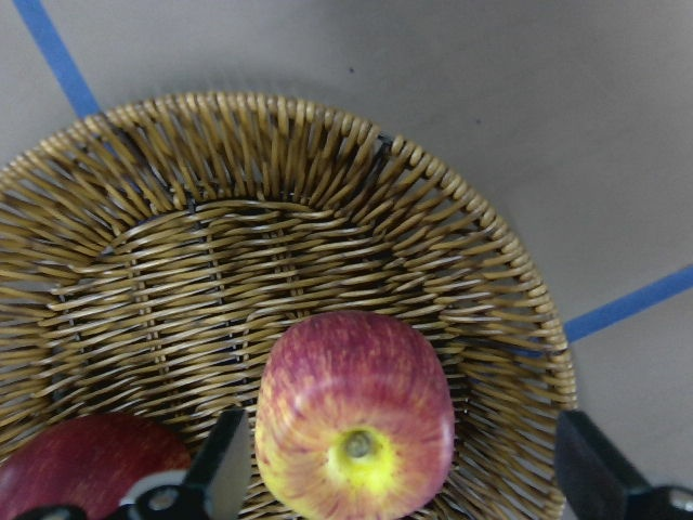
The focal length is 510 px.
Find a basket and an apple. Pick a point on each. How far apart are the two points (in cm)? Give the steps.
Basket: pixel (181, 226), depth ≈ 21.1 cm
Apple: pixel (354, 425), depth ≈ 16.5 cm
Gap across the image ≈ 9.9 cm
Depth gap = 21.1 - 16.5 = 4.6 cm
Distance = sqrt(gap across the image^2 + depth gap^2) = sqrt(9.9^2 + 4.6^2) = 10.9 cm
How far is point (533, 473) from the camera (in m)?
0.212
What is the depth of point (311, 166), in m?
0.194
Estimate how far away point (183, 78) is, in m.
0.207
